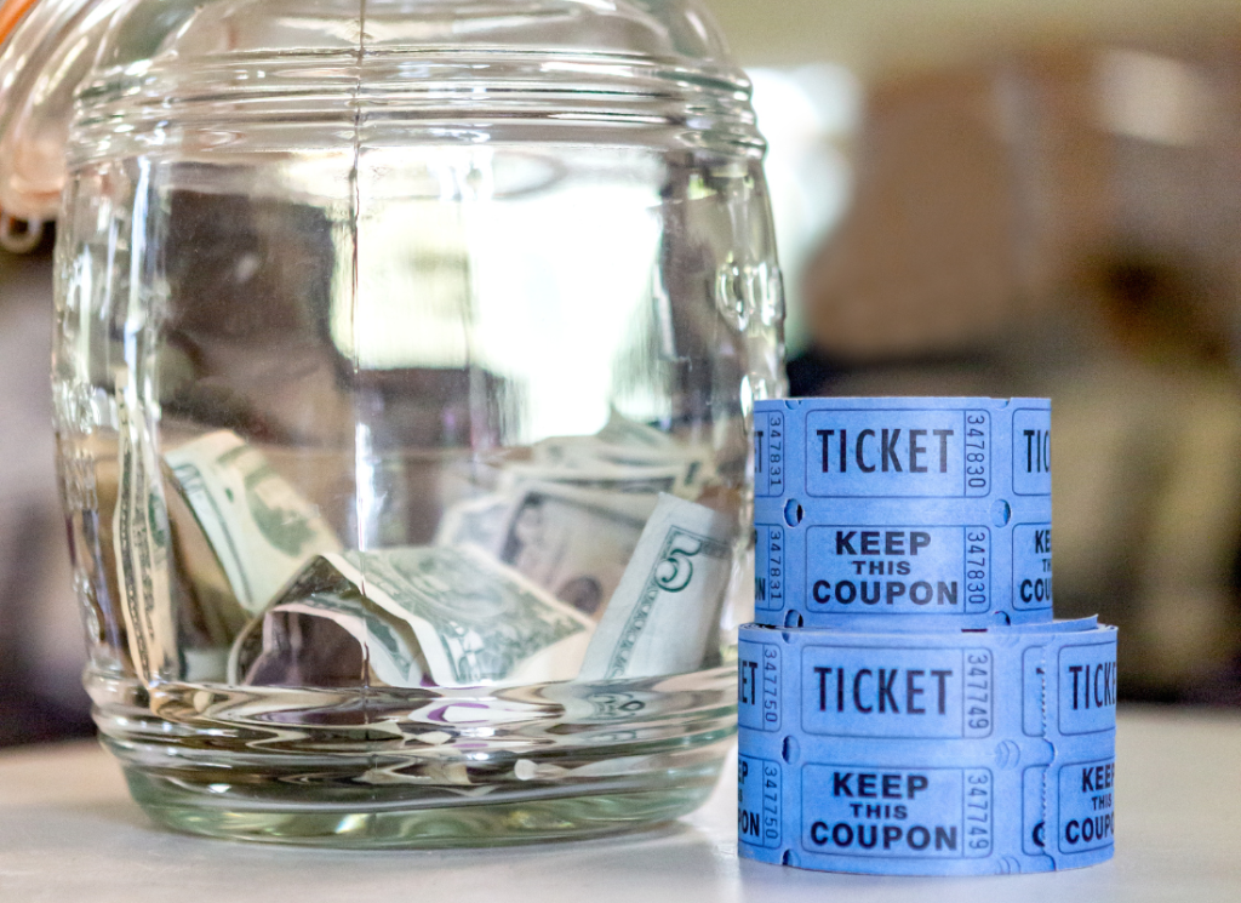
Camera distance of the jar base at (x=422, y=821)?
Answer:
55.5 cm
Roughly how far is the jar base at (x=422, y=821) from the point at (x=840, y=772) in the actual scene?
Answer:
9.8 cm
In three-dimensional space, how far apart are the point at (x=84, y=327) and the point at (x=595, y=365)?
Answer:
13.0 cm
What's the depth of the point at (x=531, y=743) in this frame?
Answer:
54.9 cm
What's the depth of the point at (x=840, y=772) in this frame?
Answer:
52.5 cm
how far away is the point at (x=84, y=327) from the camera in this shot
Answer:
59.8 cm
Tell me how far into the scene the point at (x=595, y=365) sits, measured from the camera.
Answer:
56.4 cm
